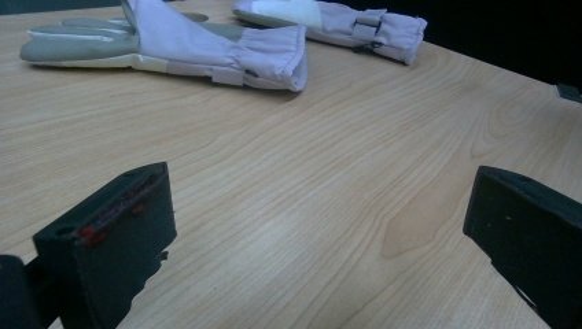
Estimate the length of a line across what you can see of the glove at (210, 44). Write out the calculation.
Physical size ≈ 23.9 cm
Opposite edges: (43, 26), (303, 54)
Apparent size = √((303 − 43)² + (54 − 26)²) = 262 px
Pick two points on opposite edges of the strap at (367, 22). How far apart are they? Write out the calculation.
Physical size ≈ 2.8 cm
Opposite edges: (357, 19), (379, 27)
Apparent size = √((379 − 357)² + (27 − 19)²) = 23 px
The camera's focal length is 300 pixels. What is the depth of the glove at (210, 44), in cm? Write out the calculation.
Depth = focal length × physical size ÷ apparent size = 300 × 23.9 ÷ 262 = 27.4 cm
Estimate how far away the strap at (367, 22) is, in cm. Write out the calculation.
Depth = focal length × physical size ÷ apparent size = 300 × 2.8 ÷ 23 = 36.5 cm
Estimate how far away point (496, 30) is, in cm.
41.8
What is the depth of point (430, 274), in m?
0.143
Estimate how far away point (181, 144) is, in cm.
19.9
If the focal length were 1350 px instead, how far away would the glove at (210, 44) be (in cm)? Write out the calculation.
Depth = focal length × physical size ÷ apparent size = 1350 × 23.9 ÷ 262 = 123.1 cm
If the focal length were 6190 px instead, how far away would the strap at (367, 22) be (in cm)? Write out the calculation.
Depth = focal length × physical size ÷ apparent size = 6190 × 2.8 ÷ 23 = 753.6 cm
